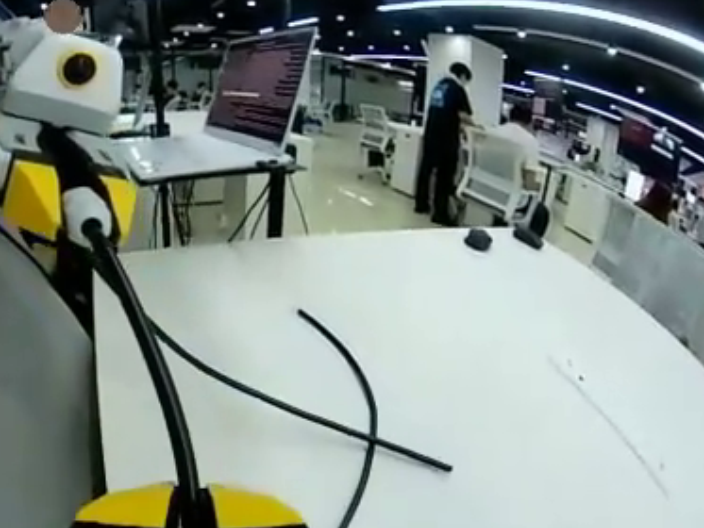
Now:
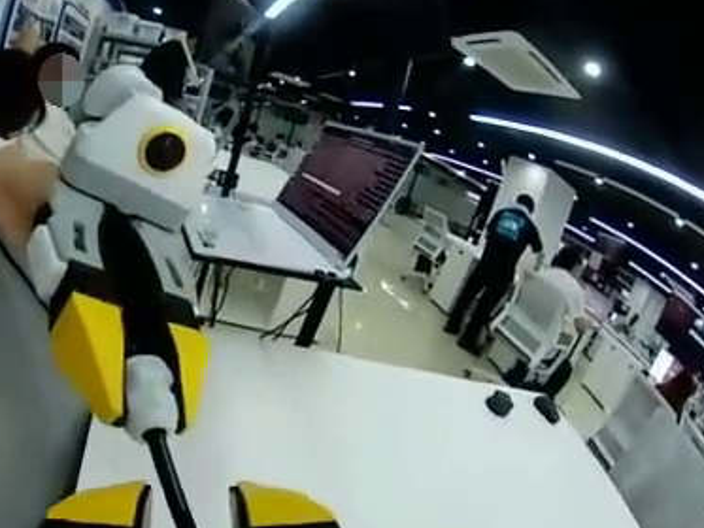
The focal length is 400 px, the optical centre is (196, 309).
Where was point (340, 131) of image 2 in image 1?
[243, 44]
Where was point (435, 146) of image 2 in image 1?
[353, 47]
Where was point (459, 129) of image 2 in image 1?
[371, 23]
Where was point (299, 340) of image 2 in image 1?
[268, 237]
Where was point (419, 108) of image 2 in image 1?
[326, 15]
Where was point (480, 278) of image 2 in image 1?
[430, 150]
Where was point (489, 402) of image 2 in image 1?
[468, 241]
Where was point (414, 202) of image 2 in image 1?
[350, 106]
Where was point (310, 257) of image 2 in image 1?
[249, 155]
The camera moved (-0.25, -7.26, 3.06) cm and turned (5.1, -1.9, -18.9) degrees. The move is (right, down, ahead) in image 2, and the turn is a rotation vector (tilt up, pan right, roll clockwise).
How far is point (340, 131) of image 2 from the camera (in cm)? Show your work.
In image 1: (243, 44)
Lens distortion: too large to triangulate
Depth ~ 72.8 cm
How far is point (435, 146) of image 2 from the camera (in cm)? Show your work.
In image 1: (353, 47)
Lens distortion: too large to triangulate
Depth ~ 464.0 cm
